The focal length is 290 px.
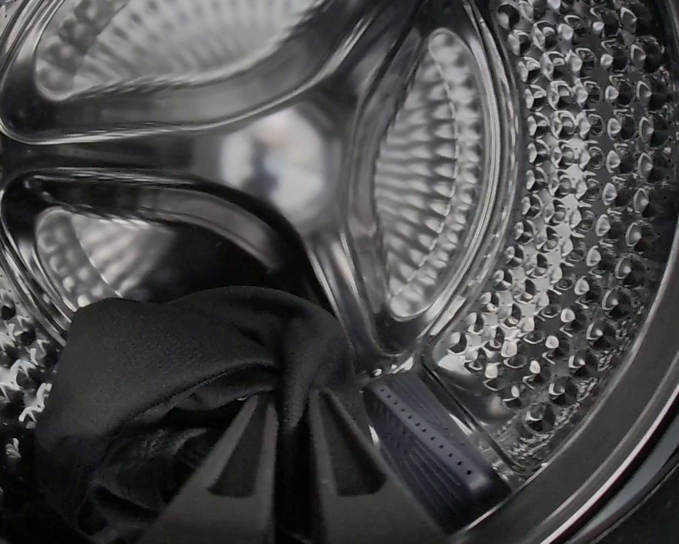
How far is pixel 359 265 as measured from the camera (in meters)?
0.248

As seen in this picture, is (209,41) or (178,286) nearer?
(209,41)

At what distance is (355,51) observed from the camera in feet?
0.560

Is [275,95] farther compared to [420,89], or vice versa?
[420,89]

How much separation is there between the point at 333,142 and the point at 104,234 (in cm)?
19.0

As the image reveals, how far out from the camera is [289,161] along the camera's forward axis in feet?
0.609

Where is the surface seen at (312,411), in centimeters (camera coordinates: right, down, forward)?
(-0.7, 4.1, 8.1)

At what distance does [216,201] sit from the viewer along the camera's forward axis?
184 mm

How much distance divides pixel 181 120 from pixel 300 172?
0.090 metres

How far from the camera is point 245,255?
0.686ft

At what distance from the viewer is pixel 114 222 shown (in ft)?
0.561

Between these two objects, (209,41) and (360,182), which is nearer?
(209,41)

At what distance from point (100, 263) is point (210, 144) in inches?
5.37

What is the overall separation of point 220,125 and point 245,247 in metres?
0.091

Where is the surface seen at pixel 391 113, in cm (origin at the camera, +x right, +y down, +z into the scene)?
(4.4, -12.3, 20.5)

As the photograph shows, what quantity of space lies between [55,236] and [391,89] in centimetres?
29.2

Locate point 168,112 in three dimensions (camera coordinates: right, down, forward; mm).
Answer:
(-109, -104, 146)

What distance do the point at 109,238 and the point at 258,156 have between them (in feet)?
0.443

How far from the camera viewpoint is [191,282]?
8.18 inches

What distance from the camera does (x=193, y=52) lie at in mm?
138

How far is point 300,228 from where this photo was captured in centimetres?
21.2
